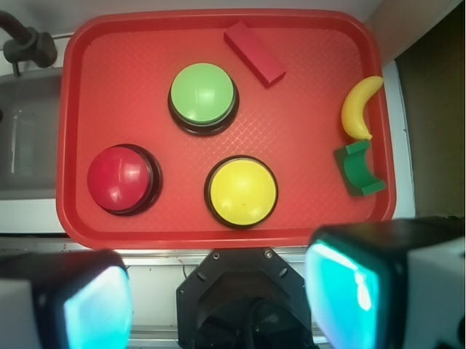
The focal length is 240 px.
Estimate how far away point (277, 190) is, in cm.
27.5
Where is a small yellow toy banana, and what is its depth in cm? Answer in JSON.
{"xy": [360, 106], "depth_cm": 27.7}
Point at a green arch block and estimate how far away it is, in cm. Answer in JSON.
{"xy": [357, 169], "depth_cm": 28.1}
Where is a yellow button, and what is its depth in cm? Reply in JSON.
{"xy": [242, 191], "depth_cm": 25.5}
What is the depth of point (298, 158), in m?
0.29
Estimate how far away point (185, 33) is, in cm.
30.1
